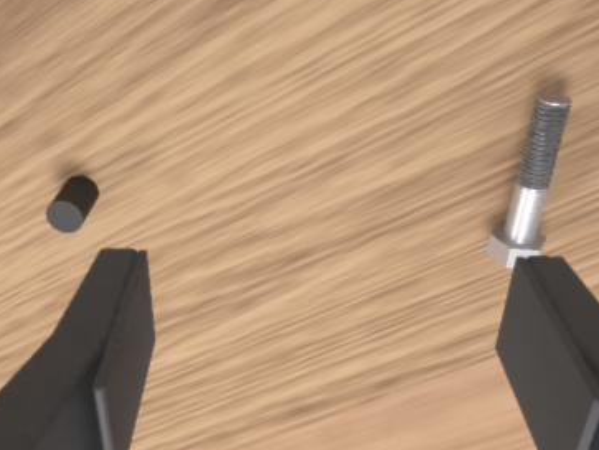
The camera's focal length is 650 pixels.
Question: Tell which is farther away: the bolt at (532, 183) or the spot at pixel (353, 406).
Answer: The spot at pixel (353, 406).

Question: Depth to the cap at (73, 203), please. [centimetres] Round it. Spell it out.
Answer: Twenty-five centimetres.

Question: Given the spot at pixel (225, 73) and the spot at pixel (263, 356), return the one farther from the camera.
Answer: The spot at pixel (263, 356).

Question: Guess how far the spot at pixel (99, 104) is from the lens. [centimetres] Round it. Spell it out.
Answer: Twenty-five centimetres.

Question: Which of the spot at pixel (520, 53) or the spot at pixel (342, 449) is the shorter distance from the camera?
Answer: The spot at pixel (520, 53).

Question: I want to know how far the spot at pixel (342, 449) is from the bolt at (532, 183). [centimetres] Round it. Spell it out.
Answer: Eighteen centimetres.

